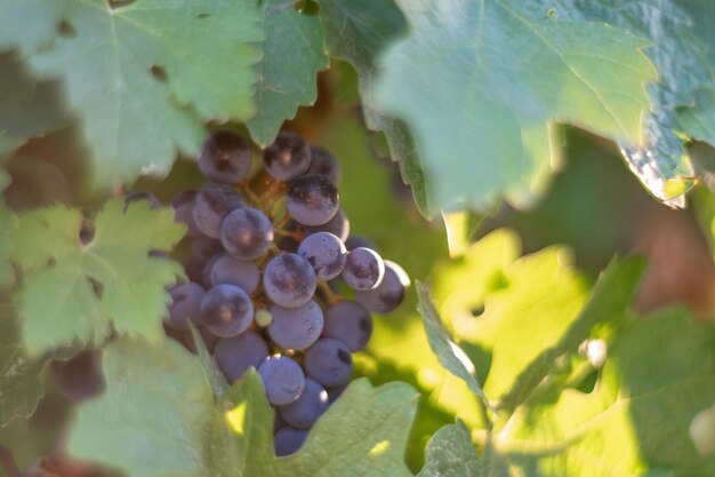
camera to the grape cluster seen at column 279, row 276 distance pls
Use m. about 0.401 meters
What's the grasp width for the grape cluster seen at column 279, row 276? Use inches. about 2.4 inches
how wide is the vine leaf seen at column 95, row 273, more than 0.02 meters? yes
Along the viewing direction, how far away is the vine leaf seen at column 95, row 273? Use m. about 0.362 meters
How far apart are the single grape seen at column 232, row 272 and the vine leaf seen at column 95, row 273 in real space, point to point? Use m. about 0.051 meters
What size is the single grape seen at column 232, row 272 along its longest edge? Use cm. about 1.5 centimeters
